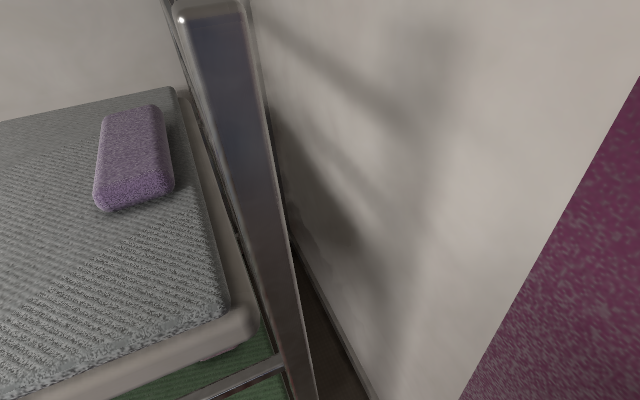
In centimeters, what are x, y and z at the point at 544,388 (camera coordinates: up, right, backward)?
(-29.3, 34.8, -52.1)

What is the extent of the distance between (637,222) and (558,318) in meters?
0.19

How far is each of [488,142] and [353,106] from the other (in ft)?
1.68

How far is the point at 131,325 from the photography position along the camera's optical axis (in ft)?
2.27

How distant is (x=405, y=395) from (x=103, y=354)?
1.20 m

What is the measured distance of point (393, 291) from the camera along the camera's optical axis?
3.867ft

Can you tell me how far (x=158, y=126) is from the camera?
3.871 ft

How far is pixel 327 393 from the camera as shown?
6.510ft

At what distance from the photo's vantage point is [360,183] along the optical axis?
1.15 m

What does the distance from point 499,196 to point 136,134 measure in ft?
3.60

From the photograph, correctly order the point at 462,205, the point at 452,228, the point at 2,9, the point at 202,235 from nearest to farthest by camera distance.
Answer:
1. the point at 462,205
2. the point at 452,228
3. the point at 202,235
4. the point at 2,9

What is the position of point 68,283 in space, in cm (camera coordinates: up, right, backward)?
(-19.6, -58.9, -78.6)

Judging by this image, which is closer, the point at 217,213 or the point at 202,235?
the point at 202,235

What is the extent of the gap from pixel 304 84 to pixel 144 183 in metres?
0.74

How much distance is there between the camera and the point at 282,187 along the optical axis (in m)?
2.59

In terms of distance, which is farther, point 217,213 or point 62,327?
point 217,213

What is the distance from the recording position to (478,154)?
0.61 meters

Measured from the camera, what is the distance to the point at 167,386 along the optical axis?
1.52 metres

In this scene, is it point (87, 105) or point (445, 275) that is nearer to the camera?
point (445, 275)

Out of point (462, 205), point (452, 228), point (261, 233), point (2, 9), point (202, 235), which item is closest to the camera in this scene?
point (261, 233)

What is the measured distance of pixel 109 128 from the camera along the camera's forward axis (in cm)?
117.9

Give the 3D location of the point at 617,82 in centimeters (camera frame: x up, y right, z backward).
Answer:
(13.2, 33.4, -37.7)

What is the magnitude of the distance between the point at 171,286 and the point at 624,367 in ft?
2.57
